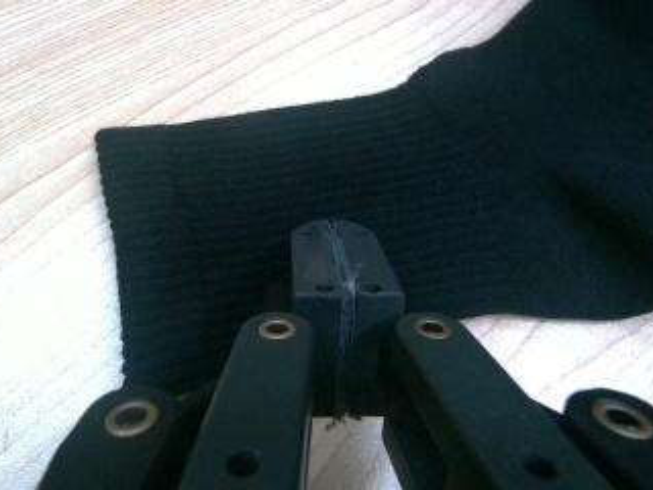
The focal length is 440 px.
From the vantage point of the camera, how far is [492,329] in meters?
0.116

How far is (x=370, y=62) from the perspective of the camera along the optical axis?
15.1 centimetres

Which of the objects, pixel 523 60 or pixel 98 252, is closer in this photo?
pixel 98 252

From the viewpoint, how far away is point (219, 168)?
0.403ft

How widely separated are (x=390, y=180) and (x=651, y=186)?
0.247 feet

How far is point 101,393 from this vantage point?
3.86 inches

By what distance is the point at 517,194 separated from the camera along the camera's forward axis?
13.2cm

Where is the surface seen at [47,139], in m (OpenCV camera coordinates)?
(-0.083, -0.031, 0.124)

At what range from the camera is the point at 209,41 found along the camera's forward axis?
0.147m

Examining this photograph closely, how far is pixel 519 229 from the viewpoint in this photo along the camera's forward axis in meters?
0.126

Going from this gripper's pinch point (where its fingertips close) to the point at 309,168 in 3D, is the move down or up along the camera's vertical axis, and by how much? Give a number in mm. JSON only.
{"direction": "up", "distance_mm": 29}

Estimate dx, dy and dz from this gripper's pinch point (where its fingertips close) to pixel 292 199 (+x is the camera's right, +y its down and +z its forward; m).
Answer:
(-0.009, -0.020, 0.008)

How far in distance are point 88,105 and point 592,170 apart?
153mm

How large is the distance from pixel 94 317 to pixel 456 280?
0.301 ft

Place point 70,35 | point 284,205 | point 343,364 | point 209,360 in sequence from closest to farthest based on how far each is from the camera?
point 343,364
point 209,360
point 284,205
point 70,35

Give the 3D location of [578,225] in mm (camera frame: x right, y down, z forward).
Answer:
(70, -5, 130)

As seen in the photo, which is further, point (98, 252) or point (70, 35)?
point (70, 35)

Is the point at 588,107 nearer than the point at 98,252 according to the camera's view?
No

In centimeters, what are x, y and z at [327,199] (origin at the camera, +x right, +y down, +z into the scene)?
(0.0, -1.3, 12.3)

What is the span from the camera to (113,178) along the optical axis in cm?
11.8

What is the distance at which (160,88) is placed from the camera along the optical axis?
0.448ft

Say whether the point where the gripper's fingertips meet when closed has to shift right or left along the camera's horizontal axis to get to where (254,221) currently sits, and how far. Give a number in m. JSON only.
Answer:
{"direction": "left", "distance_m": 0.019}

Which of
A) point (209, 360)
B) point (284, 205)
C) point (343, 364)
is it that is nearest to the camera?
point (343, 364)

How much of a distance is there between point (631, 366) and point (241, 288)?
99mm

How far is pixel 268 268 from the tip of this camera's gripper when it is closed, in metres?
0.015

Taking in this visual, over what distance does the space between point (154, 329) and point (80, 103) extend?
0.079 metres
